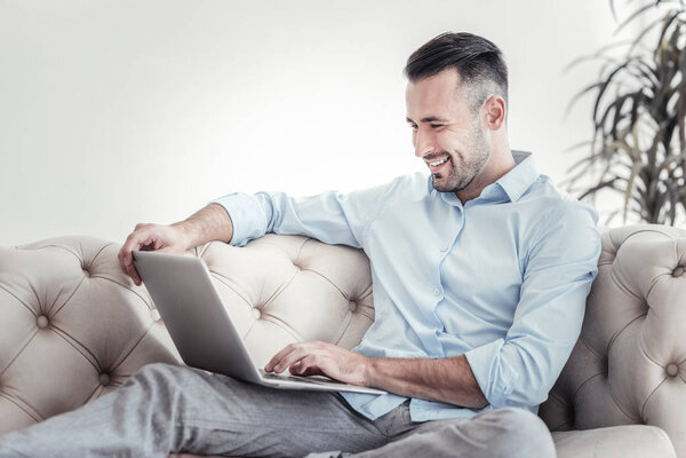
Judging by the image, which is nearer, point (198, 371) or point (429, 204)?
point (198, 371)

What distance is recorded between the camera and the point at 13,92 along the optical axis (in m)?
1.92

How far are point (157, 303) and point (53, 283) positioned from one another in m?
0.24

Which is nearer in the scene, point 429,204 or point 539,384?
point 539,384

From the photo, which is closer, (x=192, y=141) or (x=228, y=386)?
(x=228, y=386)

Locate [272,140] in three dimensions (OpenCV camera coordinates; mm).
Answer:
(-220, -277, 2365)

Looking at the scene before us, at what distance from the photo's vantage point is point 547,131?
2.98m

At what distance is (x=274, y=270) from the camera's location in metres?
1.73

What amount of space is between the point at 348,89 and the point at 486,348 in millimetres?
1268

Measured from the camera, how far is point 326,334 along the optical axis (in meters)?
1.73

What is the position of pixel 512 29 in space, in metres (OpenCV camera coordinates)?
(0.64, -0.75, 2.85)

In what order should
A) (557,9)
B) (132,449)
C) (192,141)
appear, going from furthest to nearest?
(557,9) > (192,141) > (132,449)

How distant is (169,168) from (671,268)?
4.41 feet

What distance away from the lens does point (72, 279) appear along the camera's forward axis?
1.56 meters

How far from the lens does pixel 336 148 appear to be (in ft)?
8.18

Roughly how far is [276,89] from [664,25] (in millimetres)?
1352

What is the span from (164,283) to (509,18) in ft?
6.38

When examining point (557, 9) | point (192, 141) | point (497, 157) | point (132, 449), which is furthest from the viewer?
point (557, 9)

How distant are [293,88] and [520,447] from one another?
1521 millimetres

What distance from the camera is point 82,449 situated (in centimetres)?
117

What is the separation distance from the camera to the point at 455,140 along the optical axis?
1713 millimetres

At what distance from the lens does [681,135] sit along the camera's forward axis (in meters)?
2.66

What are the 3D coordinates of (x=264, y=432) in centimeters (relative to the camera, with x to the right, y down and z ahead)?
(-14, 37, 140)
